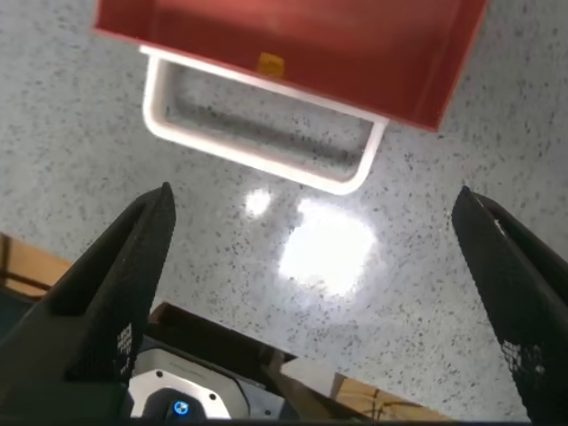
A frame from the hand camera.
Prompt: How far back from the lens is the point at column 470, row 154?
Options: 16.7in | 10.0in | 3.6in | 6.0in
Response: 10.0in

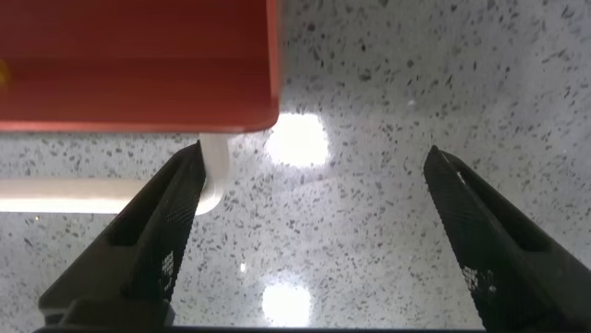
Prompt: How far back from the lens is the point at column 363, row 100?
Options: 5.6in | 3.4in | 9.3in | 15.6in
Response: 5.6in

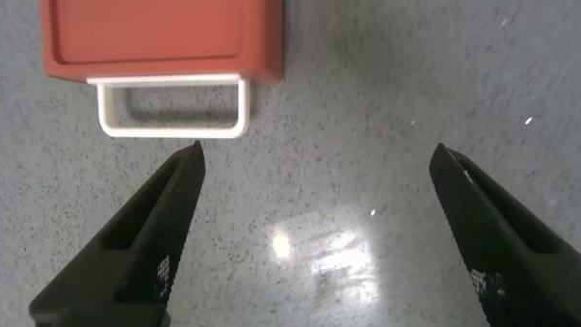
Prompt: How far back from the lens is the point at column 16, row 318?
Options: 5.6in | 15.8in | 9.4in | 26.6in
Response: 15.8in

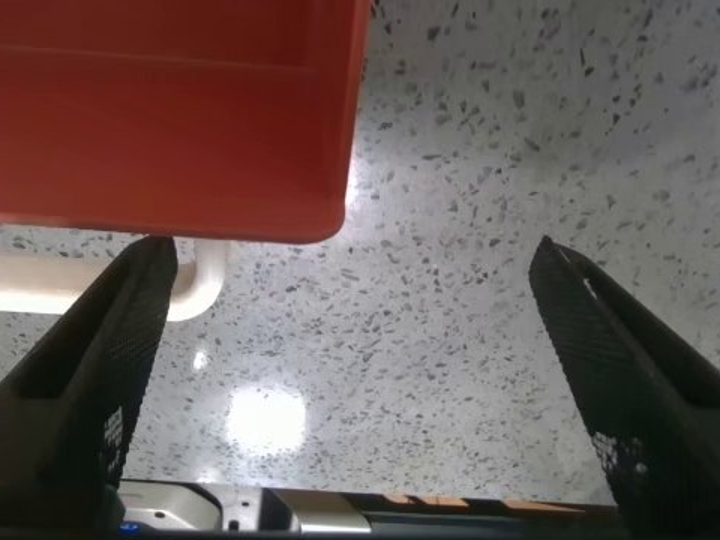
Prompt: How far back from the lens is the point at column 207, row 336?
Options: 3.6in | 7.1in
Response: 7.1in

